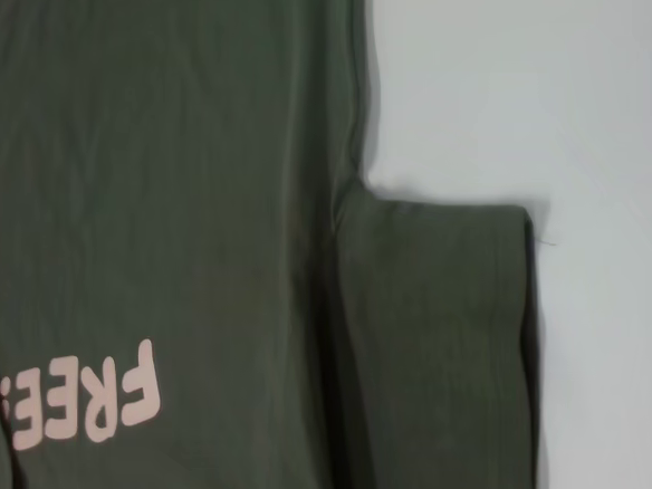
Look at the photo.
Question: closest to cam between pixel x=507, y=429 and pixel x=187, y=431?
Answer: pixel x=507, y=429

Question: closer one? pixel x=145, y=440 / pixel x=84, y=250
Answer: pixel x=145, y=440

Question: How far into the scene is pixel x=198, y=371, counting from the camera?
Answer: 15.1 inches

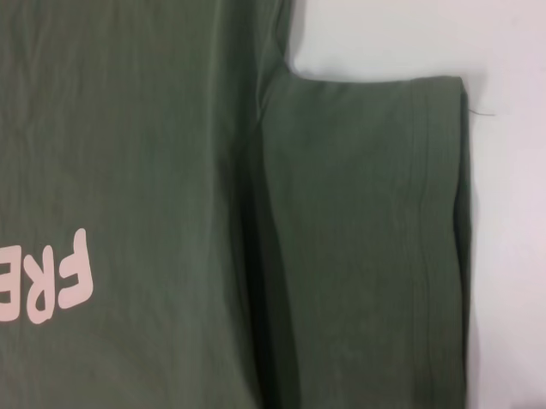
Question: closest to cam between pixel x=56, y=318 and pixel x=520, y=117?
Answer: pixel x=520, y=117

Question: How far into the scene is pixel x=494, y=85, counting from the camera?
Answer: 8.0 inches

